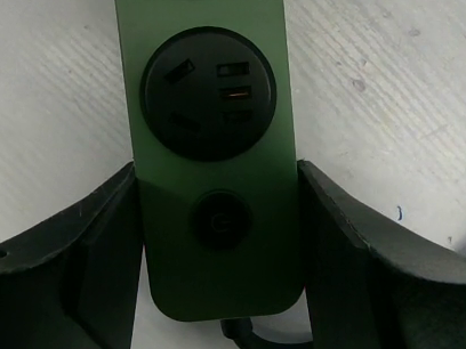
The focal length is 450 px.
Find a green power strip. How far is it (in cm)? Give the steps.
Pixel: (202, 282)
Endpoints: (126, 81), (288, 68)
Apparent size = sqrt((288 - 126)**2 + (81 - 68)**2) = 163 px
Real size ~ 4.4 cm
Depth = focal length * real size / apparent size = 450 * 4.4 / 163 = 12.1 cm
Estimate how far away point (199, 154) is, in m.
0.12
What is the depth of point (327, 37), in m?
0.15
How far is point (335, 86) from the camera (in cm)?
15.1
